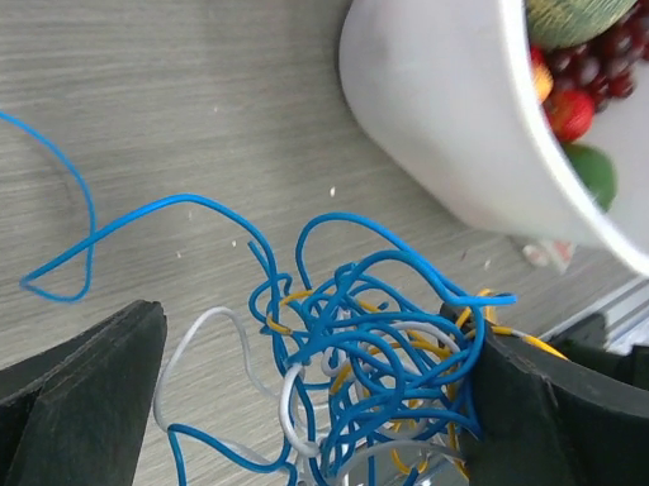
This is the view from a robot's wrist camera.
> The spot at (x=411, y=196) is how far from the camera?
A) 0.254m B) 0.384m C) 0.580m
B)
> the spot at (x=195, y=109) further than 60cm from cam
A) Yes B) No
B)
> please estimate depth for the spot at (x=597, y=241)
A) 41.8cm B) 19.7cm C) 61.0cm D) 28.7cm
D)
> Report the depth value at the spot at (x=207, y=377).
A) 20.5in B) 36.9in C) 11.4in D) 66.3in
C)
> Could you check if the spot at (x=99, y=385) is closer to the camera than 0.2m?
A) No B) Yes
B)
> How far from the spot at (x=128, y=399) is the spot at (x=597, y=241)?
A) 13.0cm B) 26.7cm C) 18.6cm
B)
